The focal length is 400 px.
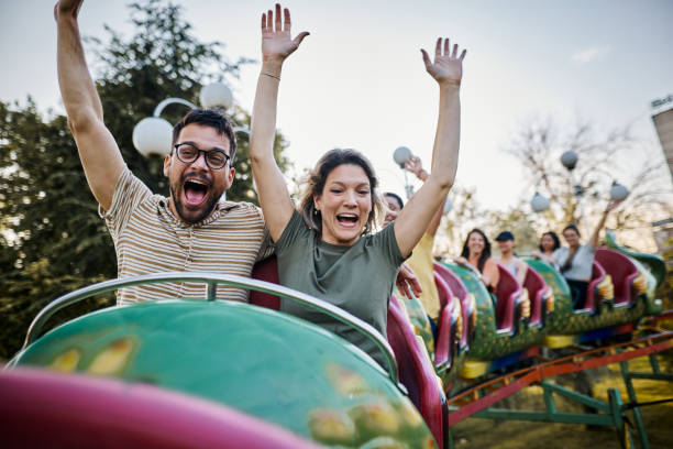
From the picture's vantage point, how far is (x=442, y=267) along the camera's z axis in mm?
3244

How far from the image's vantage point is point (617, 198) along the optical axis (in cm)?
587

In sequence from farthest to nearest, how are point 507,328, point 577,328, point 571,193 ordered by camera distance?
point 571,193, point 577,328, point 507,328

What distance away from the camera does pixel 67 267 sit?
693 centimetres

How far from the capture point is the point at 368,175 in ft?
5.19

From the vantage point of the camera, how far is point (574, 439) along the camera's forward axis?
4484mm

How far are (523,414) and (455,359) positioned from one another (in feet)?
4.80

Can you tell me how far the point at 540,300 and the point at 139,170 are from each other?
705 centimetres

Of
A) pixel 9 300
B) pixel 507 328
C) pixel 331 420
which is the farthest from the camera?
pixel 9 300

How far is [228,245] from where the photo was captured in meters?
1.42

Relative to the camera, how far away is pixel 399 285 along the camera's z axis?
1.73m

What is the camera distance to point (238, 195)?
7871 mm

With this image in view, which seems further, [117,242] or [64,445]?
[117,242]

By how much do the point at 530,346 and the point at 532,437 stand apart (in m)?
1.52

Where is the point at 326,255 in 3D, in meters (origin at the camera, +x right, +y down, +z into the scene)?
(-0.04, 0.11, 1.42)

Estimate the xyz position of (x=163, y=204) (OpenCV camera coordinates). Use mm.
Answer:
(-667, -78, 1532)

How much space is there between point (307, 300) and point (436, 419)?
0.79 meters

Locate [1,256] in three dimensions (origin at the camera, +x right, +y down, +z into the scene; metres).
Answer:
(-6.06, 0.59, 7.20)

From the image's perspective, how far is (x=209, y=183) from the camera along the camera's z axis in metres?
1.49

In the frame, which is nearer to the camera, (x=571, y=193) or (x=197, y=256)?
(x=197, y=256)

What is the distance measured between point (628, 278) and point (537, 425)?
2.26 m

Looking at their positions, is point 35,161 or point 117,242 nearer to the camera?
point 117,242

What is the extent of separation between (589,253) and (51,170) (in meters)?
8.98
